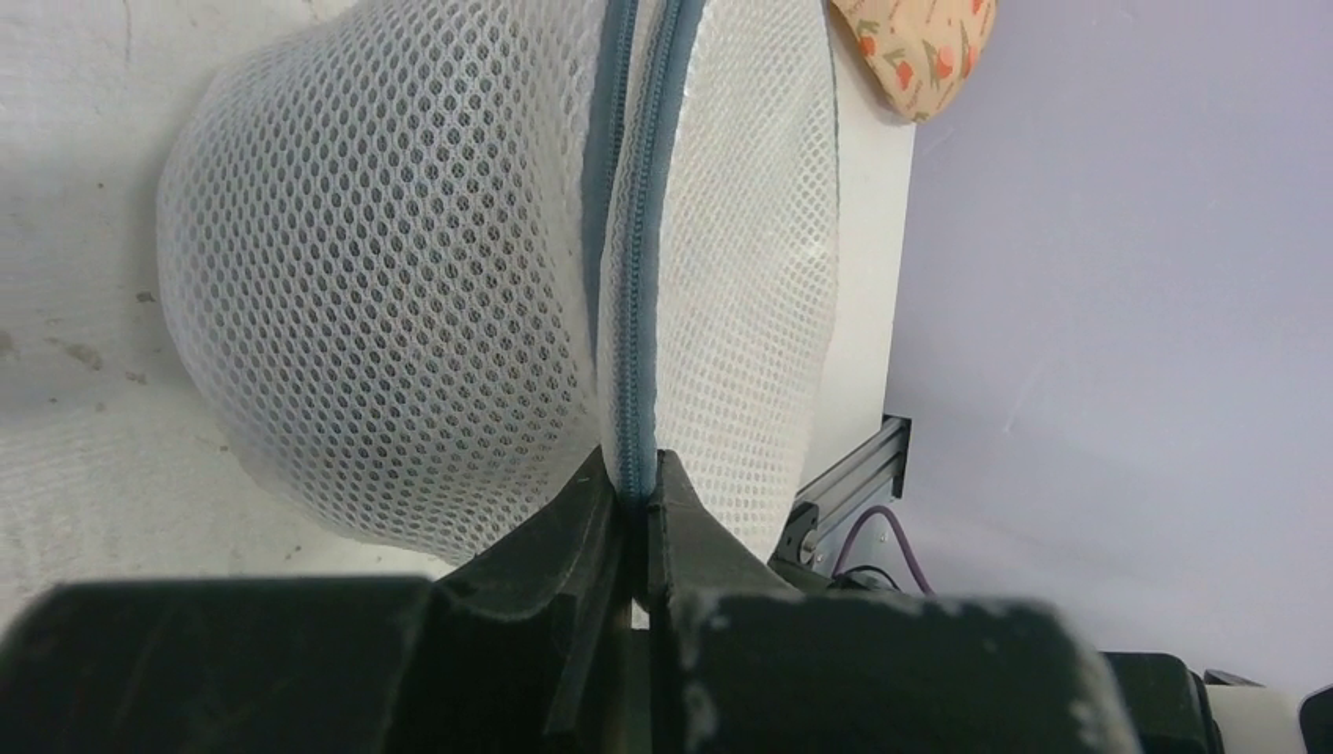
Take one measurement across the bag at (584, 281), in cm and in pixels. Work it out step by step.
Actual size ~ 19.4 cm
Edges: (162, 281), (833, 281)
Size in pixels = 833 - 162 = 671 px
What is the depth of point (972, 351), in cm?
65.2
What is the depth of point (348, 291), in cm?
14.4
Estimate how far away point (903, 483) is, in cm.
74.2
